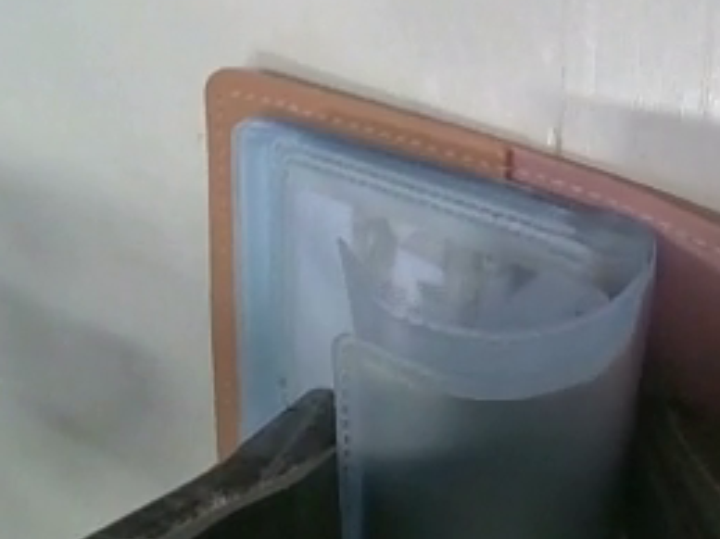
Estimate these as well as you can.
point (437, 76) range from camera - 159 mm
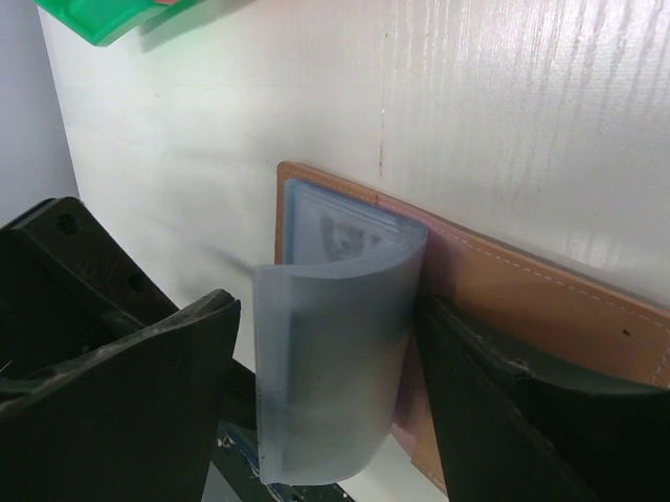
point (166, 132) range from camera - 288 mm
